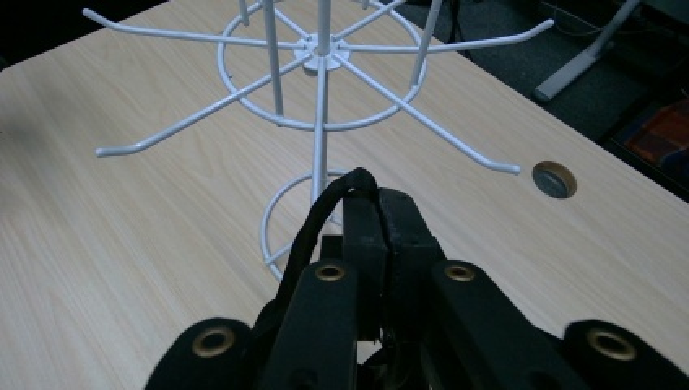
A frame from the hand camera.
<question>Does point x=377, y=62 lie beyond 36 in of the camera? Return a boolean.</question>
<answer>False</answer>
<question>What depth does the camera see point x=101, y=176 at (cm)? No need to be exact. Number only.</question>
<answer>37</answer>
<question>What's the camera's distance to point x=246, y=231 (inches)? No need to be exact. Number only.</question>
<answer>13</answer>
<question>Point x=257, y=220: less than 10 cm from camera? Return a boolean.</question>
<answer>False</answer>
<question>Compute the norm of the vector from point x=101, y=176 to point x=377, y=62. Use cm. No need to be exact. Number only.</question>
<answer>35</answer>
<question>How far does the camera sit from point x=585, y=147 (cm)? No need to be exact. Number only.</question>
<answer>42</answer>
